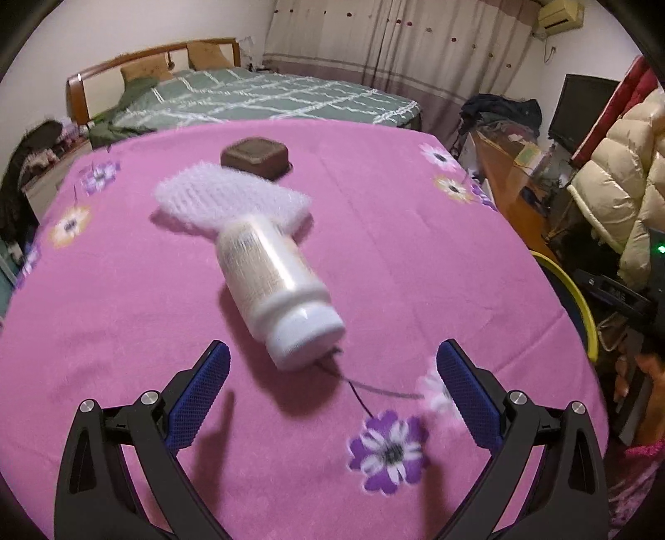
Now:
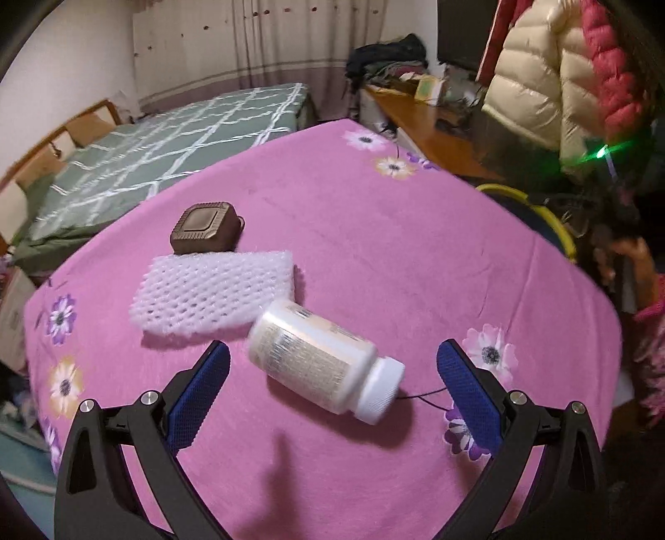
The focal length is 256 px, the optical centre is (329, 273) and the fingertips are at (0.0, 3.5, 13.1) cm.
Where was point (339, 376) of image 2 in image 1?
[269, 287]
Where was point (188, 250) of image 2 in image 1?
[231, 166]
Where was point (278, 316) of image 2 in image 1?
[258, 219]
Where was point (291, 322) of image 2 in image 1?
[266, 230]
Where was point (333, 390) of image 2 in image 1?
[256, 299]
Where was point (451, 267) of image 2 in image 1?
[456, 285]
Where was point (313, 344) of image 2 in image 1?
[268, 252]
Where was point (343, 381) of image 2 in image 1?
[270, 295]
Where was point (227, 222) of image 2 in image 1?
[276, 159]
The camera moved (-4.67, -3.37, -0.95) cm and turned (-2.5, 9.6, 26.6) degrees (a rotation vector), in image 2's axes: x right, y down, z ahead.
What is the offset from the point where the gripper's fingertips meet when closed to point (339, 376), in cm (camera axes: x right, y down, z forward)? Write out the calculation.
Match in image 1: (269, 287)
Lens distortion: small
Without the rotation = (269, 287) rotated by (2.5, -9.6, -26.6) degrees = (234, 313)
Disparity in x = 234 - 339 = -105 px
Pixels from centre = 234 - 329 = -95 px
Depth = (focal length * move right - pixels from centre * move ahead) / disparity = (256 * (-4.67) - (-95) * (-0.95)) / (-105) = (-1195.52 - 90.25) / (-105) = -1285.77 / (-105) = 12.2 cm
Right of the camera: about 0.5 cm
Down from the camera: about 5.2 cm
From the fingertips = (right, down, depth) - fingertips = (0.5, 5.2, 12.2) - (0.0, 3.5, 13.1) = (0.5, 1.7, -0.9) cm
If I closed now, would that point be between the fingertips? maybe
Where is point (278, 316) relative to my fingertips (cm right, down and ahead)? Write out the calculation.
Match in image 1: (258, 219)
Lens distortion: small
Without the rotation = (258, 219) rotated by (2.5, -9.6, -26.6) degrees = (189, 254)
Disparity in x = 189 - 278 = -89 px
Pixels from centre = 189 - 329 = -140 px
Depth = (focal length * move right - pixels from centre * move ahead) / disparity = (256 * (-4.67) - (-140) * (-0.95)) / (-89) = (-1195.52 - 133) / (-89) = -1328.52 / (-89) = 14.9 cm
Right of the camera: about -3.1 cm
Down from the camera: about 2.6 cm
From the fingertips = (right, down, depth) - fingertips = (-3.1, 2.6, 14.9) - (0.0, 3.5, 13.1) = (-3.1, -0.9, 1.8) cm
If I closed now, would that point be between the fingertips? no
